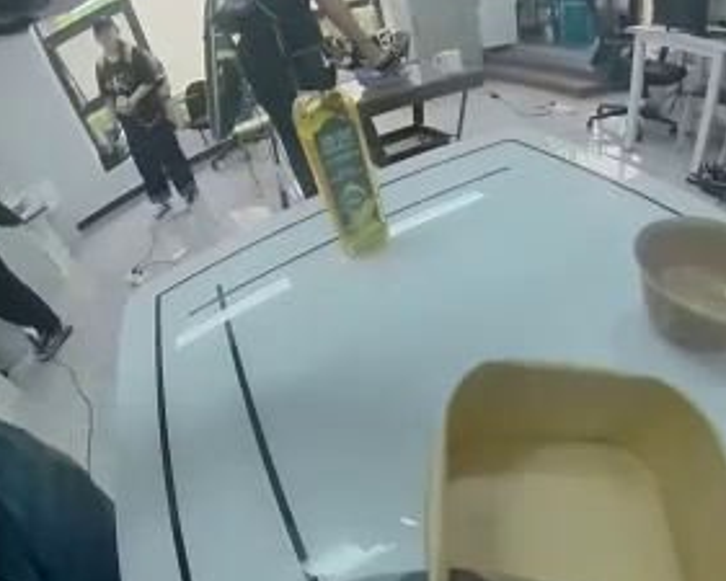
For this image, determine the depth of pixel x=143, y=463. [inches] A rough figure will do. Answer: Approximately 10 inches.
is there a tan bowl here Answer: Yep.
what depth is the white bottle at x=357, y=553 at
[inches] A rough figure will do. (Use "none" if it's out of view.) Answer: none
